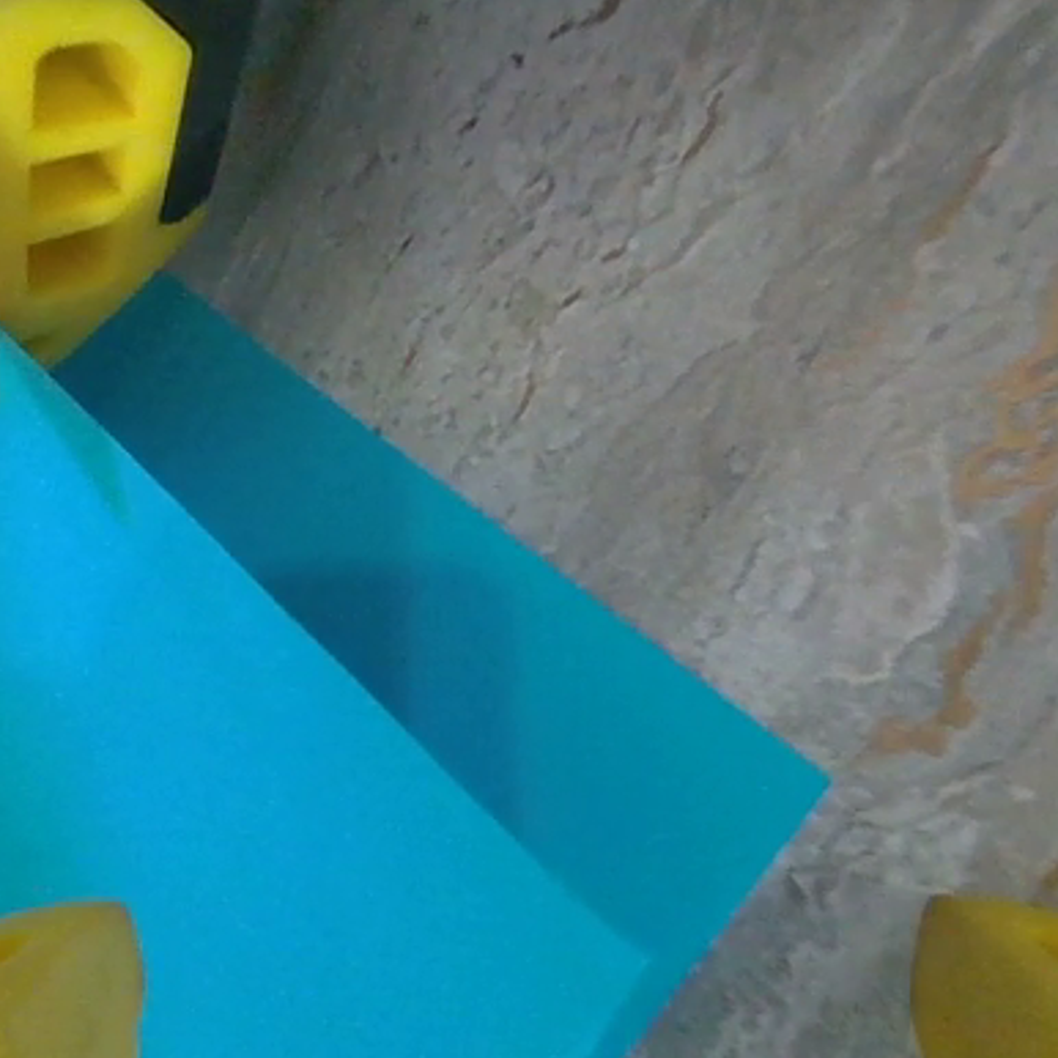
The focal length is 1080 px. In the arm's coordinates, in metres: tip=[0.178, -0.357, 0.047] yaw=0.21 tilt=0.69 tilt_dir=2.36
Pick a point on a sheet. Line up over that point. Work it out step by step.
Sheet: at (250, 804)
Where the gripper would land: (626, 902)
Error right in the image: about -0.032 m
Error up in the image: about 0.011 m
Image right, in the arm's axes = (cos(yaw), sin(yaw)) = (cos(0.21), sin(0.21)) = (0.978, 0.208)
Image up, in the arm's axes = (-sin(yaw), cos(yaw)) = (-0.208, 0.978)
Move = error right * image right + error up * image up = -0.032 * (0.978, 0.208) + 0.011 * (-0.208, 0.978) = (-0.034, 0.004) m
Goal = tip + move = (0.178, -0.357) + (-0.034, 0.004) = (0.144, -0.353) m
Length of the move = sqrt((-0.034)^2 + 0.004^2) = 0.034 m
Lined up to begin with (within 0.02 m)? 0.034 >= 0.02, so no
